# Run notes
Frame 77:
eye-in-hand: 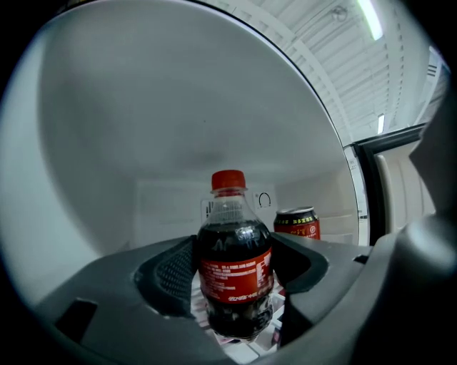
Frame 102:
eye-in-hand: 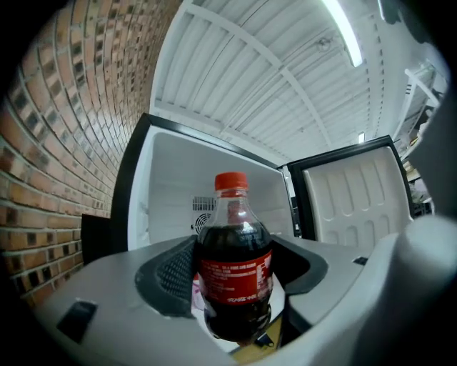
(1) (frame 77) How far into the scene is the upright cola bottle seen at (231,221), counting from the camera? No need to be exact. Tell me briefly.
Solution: The camera is 0.10 m from the upright cola bottle seen at (231,221).
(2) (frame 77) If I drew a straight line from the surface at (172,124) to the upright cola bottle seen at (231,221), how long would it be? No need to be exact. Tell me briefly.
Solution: My estimate is 0.09 m.
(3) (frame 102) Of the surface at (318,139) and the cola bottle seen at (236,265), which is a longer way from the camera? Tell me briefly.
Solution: I think the surface at (318,139).
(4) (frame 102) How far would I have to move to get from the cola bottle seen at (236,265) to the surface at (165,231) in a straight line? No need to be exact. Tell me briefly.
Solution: I'd say 0.28 m.
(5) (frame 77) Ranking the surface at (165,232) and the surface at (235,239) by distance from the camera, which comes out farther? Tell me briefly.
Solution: The surface at (165,232) is deeper.
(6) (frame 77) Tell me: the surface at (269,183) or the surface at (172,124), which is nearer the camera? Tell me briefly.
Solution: The nearer one is the surface at (172,124).
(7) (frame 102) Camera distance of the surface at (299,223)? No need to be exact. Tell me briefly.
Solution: 0.28 m from the camera.
